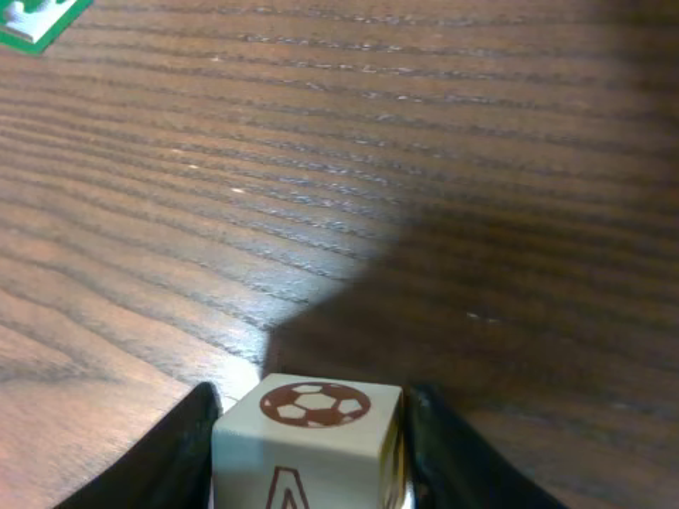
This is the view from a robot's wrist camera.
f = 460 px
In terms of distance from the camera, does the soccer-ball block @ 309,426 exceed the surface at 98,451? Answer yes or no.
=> no
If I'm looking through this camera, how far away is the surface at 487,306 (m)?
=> I'd estimate 0.095 metres.
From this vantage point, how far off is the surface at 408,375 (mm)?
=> Looks like 100 millimetres.
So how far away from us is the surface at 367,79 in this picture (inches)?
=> Around 3.9 inches.
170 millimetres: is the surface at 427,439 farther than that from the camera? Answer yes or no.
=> no
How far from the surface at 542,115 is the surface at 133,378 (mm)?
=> Estimated: 116 millimetres.
